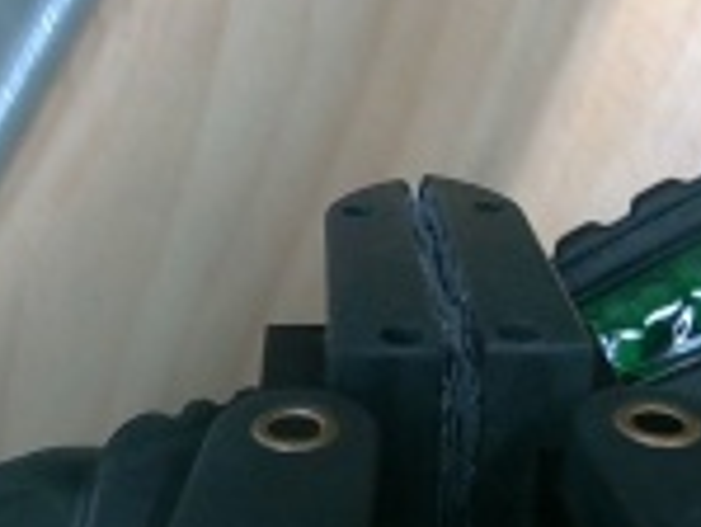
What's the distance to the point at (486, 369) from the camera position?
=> Its depth is about 8.8 cm.
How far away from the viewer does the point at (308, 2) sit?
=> Close to 19.4 cm.
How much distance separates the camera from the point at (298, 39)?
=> Depth: 19.2 cm.
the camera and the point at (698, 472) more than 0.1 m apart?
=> Nope
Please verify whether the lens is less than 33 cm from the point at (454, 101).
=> Yep
